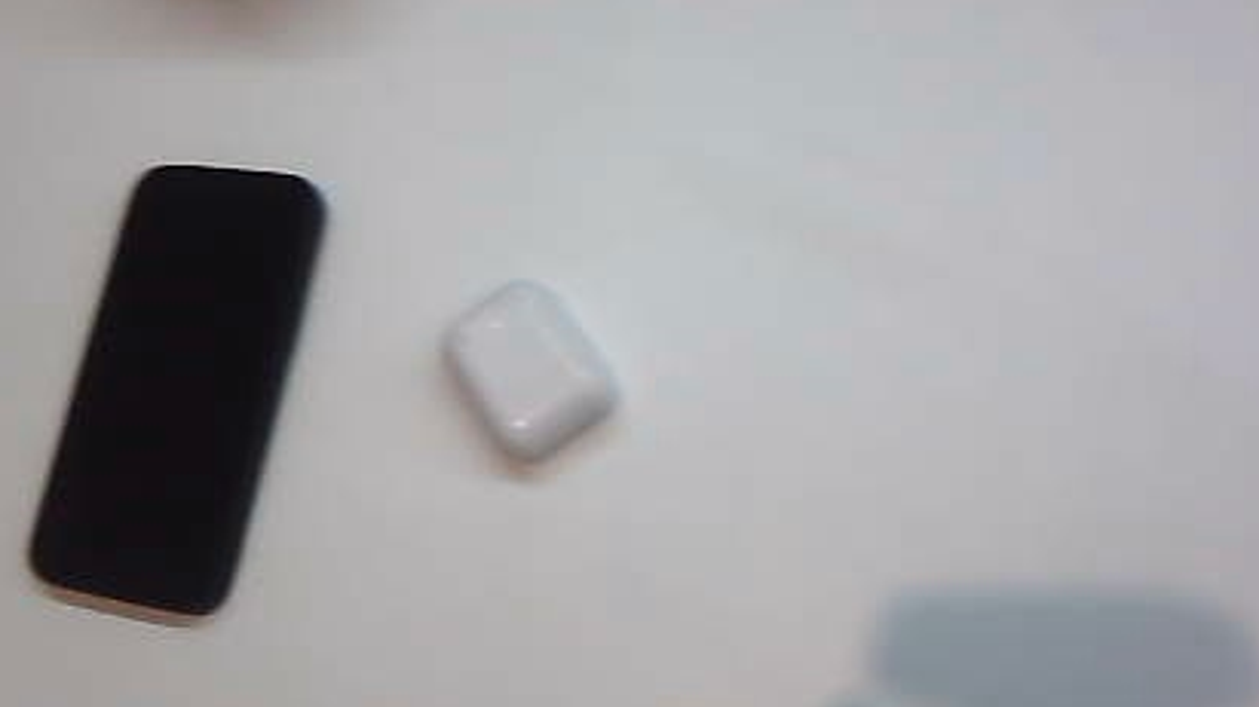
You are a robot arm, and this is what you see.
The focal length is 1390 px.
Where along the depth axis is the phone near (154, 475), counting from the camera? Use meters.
0.489 meters or so.
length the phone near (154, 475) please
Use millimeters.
It's 163 millimeters long.
